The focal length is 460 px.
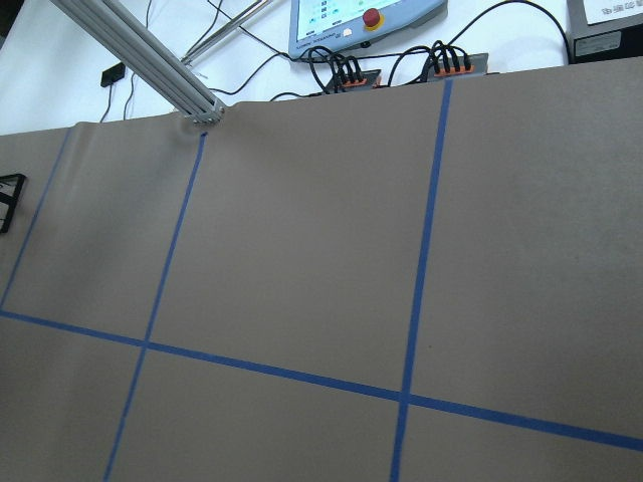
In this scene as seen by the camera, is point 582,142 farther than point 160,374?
No

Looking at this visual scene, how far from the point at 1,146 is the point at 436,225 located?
1079 mm

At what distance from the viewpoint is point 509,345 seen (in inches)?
18.17

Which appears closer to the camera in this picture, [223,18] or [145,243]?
[145,243]

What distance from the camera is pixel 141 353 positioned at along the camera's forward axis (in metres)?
0.675

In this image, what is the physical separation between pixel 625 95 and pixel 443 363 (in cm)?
34.8

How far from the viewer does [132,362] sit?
677 millimetres

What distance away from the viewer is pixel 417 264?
534mm

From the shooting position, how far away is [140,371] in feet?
2.178

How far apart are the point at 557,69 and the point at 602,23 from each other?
11.0cm

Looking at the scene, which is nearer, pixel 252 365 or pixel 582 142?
pixel 582 142

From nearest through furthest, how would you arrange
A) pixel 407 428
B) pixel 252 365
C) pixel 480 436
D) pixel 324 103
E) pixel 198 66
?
pixel 480 436 → pixel 407 428 → pixel 252 365 → pixel 324 103 → pixel 198 66

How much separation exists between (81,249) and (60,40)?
918 millimetres

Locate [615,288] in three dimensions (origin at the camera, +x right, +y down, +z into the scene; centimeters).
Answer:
(27.8, 4.7, 43.8)

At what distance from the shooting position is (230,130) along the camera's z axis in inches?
29.79

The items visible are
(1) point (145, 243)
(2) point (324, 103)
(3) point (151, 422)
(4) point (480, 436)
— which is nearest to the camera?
(4) point (480, 436)

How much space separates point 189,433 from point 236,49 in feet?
2.542

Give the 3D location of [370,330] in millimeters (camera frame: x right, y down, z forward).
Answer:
(56, 105, 531)

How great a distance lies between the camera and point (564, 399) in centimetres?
42.5

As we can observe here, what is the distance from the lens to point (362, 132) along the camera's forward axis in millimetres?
637

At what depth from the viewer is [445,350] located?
19.17 inches

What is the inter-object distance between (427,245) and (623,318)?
20.3cm

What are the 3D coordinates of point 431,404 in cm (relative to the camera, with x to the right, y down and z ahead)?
(11.2, 16.9, 47.4)
